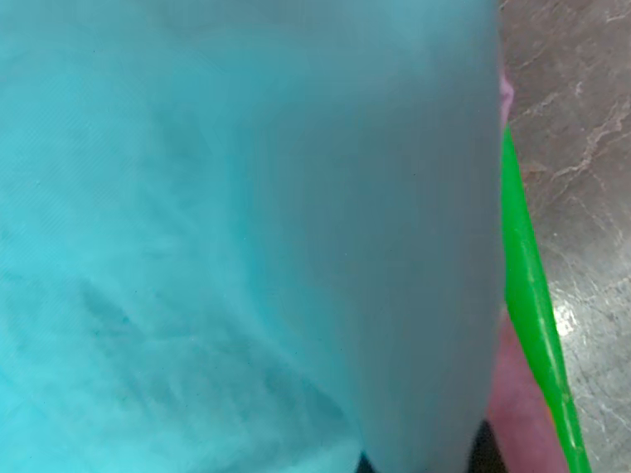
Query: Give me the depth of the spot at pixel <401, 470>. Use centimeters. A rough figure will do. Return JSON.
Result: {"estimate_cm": 8}
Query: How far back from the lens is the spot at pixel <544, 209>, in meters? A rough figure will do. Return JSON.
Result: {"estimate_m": 0.24}
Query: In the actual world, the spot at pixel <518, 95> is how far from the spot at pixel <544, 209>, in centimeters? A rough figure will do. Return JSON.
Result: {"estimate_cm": 5}
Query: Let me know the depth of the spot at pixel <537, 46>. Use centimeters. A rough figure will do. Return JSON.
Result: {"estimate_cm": 23}
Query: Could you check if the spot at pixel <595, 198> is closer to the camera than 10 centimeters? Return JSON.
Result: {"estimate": false}
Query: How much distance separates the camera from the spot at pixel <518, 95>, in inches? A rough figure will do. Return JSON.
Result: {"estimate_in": 9}
